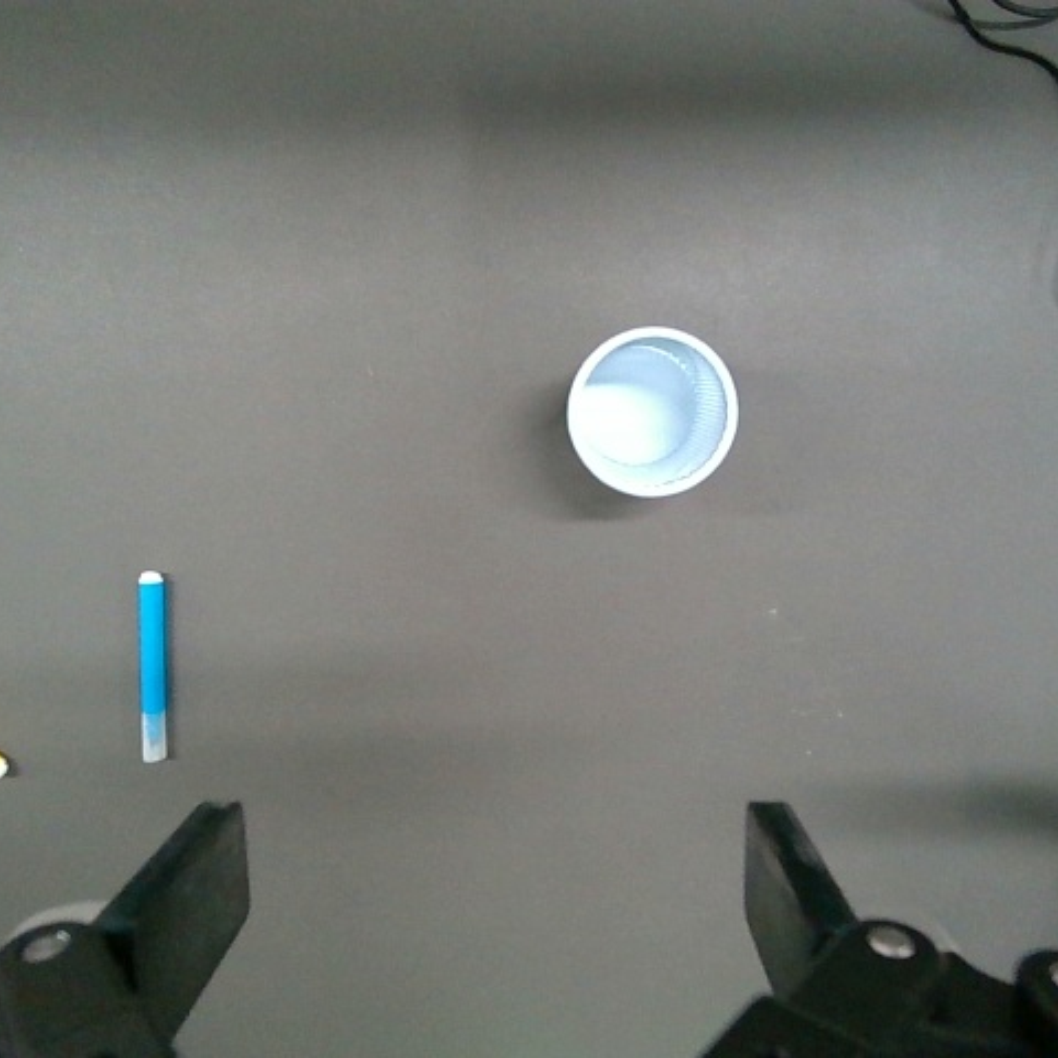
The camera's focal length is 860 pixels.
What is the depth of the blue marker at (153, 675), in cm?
61.6
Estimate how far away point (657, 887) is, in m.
0.599
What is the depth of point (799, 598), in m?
0.565
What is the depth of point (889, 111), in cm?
52.0
